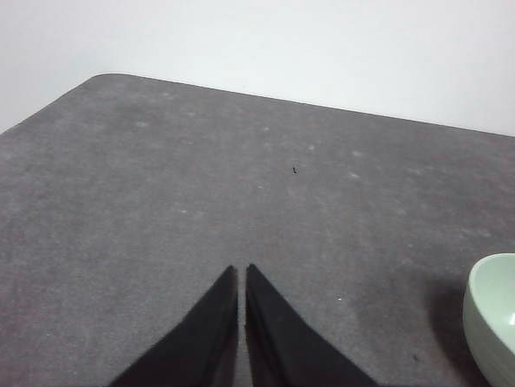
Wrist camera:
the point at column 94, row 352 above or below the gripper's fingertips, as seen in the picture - below
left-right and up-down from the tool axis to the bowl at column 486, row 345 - 145 millimetres right, then 103 millimetres down
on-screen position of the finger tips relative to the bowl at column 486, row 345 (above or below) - above
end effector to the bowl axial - 83 millimetres
